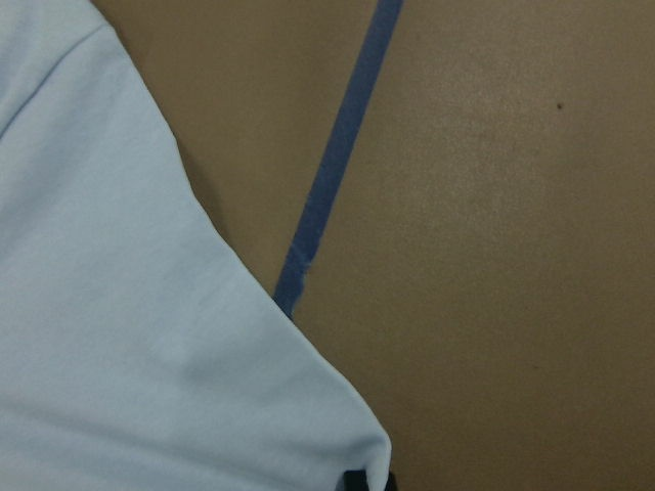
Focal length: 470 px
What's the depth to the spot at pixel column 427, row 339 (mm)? 166 mm
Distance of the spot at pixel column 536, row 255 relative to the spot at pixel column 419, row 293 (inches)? 1.8 in
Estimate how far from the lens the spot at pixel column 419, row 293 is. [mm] 170 mm
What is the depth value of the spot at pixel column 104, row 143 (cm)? 18.8 cm
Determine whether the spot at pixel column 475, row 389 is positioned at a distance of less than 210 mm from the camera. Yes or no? Yes
